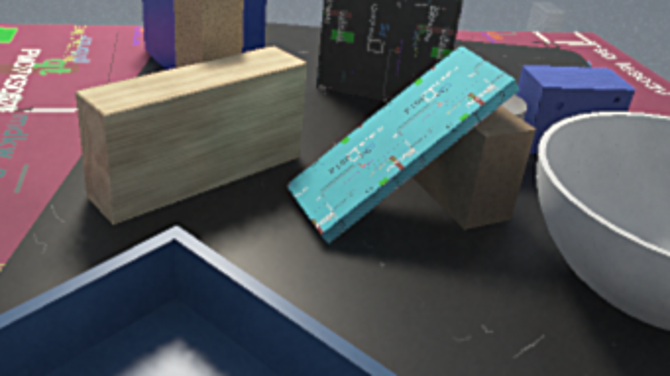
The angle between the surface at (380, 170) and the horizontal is 37°.
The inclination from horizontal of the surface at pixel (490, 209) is 90°.
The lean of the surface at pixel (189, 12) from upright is 0°.
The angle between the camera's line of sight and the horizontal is 32°.
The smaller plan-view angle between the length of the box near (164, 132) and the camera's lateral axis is 43°.
